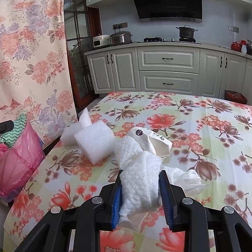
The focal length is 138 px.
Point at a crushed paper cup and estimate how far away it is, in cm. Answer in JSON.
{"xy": [151, 141], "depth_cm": 24.1}
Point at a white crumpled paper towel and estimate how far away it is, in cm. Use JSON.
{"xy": [140, 172], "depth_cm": 10.0}
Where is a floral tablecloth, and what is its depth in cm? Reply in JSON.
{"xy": [241, 160], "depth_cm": 23.0}
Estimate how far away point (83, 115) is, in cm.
29.6
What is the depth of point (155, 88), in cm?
167.7
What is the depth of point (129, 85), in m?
1.762
